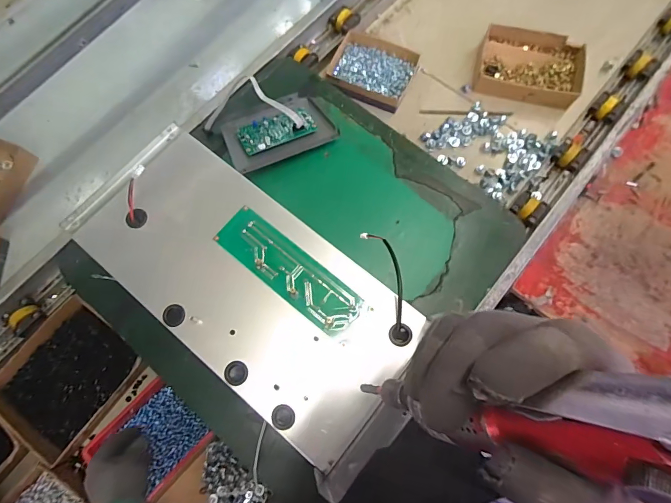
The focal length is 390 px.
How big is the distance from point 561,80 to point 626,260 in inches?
16.92

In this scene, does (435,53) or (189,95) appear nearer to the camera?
(189,95)

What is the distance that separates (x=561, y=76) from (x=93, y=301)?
3.469 feet

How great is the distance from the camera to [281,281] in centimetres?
45.9

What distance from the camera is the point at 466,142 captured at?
83.5 cm

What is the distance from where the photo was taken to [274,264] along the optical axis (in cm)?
46.5

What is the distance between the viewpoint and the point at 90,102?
75.4cm

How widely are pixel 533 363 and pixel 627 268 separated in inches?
27.60

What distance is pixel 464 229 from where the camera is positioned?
68.6cm

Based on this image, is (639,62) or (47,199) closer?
(47,199)

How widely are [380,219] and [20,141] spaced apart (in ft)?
2.18

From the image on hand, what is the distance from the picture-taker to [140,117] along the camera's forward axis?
74.9cm

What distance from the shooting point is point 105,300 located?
0.63 meters

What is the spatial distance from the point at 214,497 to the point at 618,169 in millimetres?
921

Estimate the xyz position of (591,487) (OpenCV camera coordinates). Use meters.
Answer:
(0.091, 0.084, 0.142)

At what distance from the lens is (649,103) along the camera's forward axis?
79.8 centimetres

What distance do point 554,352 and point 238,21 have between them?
0.93 meters

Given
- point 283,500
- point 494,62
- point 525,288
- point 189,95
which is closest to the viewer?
point 283,500

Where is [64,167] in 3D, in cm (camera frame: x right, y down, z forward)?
(-52.0, -16.2, 71.6)

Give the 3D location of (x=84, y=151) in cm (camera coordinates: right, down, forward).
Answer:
(-48.6, -19.3, 72.2)

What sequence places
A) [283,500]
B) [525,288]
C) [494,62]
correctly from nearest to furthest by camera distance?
[283,500]
[525,288]
[494,62]

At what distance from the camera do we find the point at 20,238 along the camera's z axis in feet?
2.13

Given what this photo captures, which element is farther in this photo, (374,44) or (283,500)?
(374,44)
